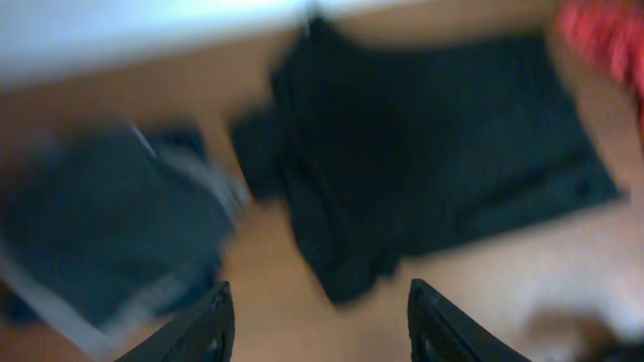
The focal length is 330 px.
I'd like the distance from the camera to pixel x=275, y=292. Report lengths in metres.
I'd say 0.490 m.
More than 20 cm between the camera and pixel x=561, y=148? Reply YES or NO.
YES
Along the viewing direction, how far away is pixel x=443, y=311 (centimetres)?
Roughly 7.3 cm from the viewpoint.
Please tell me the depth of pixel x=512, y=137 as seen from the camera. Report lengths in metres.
I'd say 0.578 m.
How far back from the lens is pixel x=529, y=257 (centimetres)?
It's 51.7 cm away.
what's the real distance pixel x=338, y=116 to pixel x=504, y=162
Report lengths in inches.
Estimated: 11.7 in.
